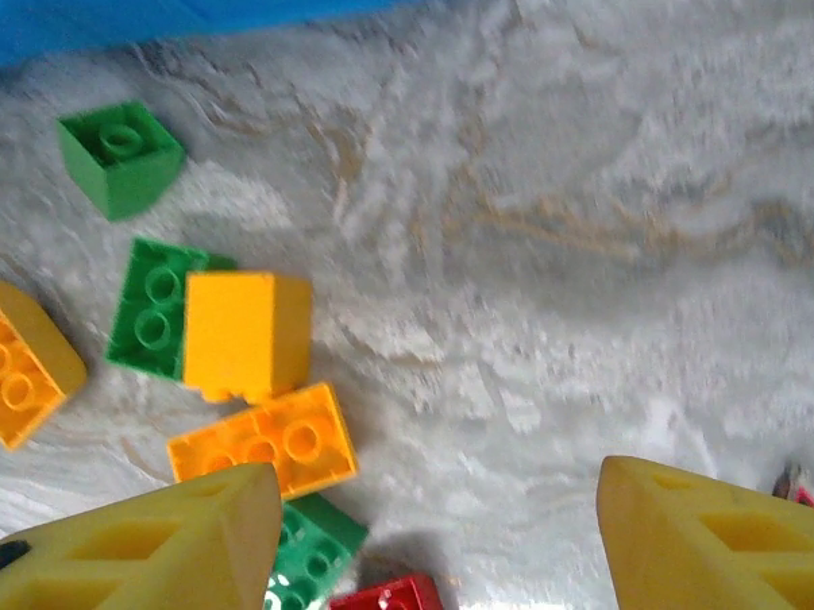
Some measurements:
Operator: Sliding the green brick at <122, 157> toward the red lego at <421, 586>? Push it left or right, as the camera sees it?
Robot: right
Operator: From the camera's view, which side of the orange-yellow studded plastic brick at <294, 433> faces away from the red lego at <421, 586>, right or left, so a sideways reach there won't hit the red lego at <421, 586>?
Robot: left
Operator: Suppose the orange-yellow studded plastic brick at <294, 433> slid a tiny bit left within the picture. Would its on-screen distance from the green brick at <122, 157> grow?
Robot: no
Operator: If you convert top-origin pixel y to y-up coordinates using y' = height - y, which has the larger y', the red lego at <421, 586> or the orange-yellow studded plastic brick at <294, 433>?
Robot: the orange-yellow studded plastic brick
